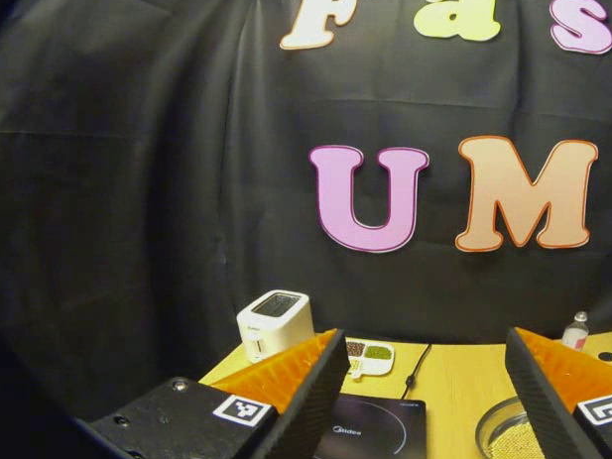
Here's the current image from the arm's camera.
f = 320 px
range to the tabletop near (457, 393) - 57 centimeters.
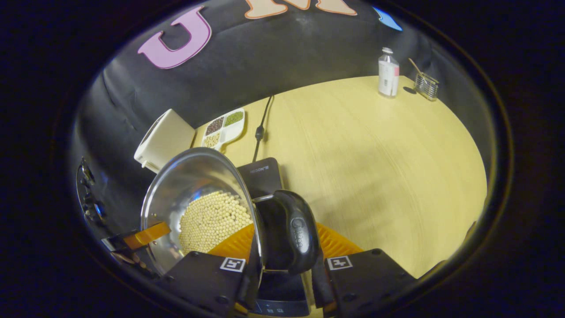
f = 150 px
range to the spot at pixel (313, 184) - 24 centimeters.
